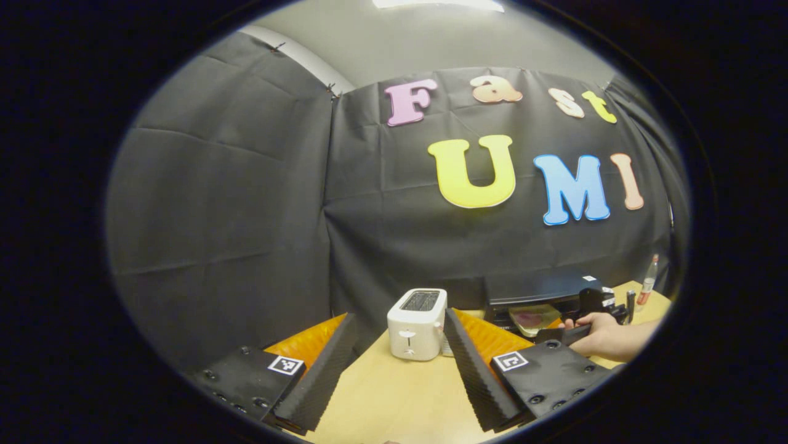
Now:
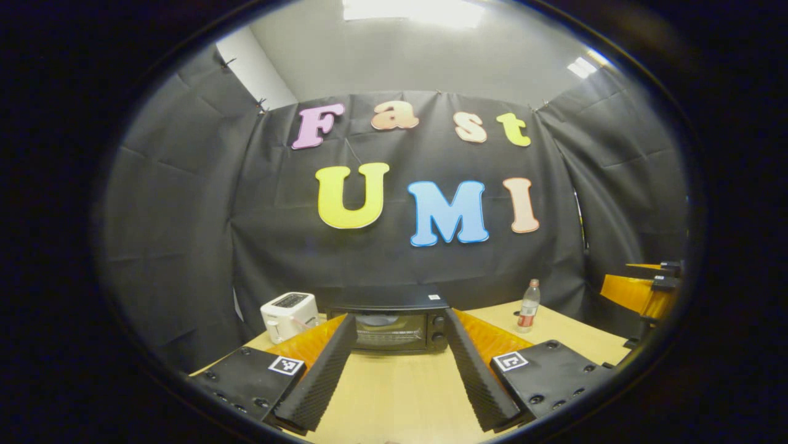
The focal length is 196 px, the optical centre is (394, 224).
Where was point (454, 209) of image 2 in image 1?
[579, 184]
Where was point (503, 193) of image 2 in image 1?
[612, 169]
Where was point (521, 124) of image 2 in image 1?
[602, 102]
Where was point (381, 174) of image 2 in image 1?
[506, 147]
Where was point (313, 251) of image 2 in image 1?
[439, 237]
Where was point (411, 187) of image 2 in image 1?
[537, 161]
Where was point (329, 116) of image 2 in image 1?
[422, 91]
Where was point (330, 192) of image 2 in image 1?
[451, 167]
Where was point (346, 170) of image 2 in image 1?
[464, 143]
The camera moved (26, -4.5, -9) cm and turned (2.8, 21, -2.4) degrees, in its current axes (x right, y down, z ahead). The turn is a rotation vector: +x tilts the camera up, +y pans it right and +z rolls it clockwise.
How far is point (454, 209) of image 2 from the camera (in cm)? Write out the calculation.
Match in image 1: (579, 184)
Lens distortion: too large to triangulate
Depth ≈ 86.1 cm
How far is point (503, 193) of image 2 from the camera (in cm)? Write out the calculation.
Match in image 1: (612, 169)
Lens distortion: too large to triangulate
Depth ≈ 87.2 cm
